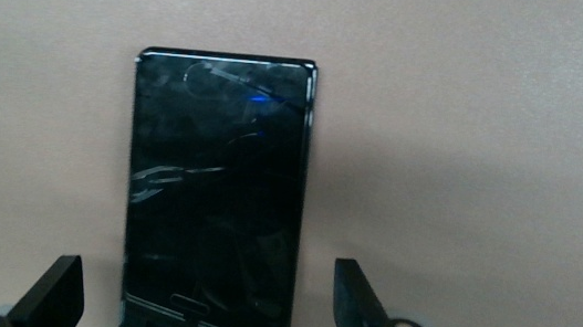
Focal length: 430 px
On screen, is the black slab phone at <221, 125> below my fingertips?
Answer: No.
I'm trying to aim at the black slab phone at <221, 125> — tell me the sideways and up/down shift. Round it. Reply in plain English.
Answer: About 0 cm to the right and 5 cm up.
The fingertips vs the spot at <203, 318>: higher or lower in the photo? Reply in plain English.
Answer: The fingertips are higher in the photo.
